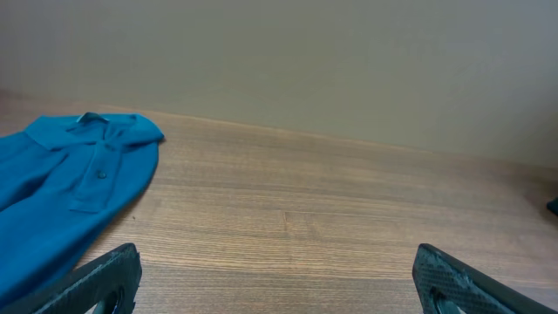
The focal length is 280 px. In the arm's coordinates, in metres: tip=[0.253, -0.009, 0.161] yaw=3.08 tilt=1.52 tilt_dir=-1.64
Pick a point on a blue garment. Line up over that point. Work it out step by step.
Blue garment: pixel (78, 166)
Where the gripper would land: below the image
Gap right in the image ≈ -0.230 m
Gap up in the image ≈ 0.237 m
Image right, in the arm's axes = (cos(yaw), sin(yaw)) = (cos(3.08), sin(3.08)) = (-0.998, 0.062)
Image up, in the arm's axes = (-sin(yaw), cos(yaw)) = (-0.062, -0.998)
Move = gap right × image right + gap up × image up = -0.230 × (-0.998, 0.062) + 0.237 × (-0.062, -0.998) = (0.215, -0.251) m
New position = tip + move = (0.253, -0.009) + (0.215, -0.251) = (0.468, -0.260) m
Distance to move = √(0.215² + (-0.251)²) = 0.330 m
Lined up before the move (within 0.02 m)? 0.330 ≥ 0.02, so no
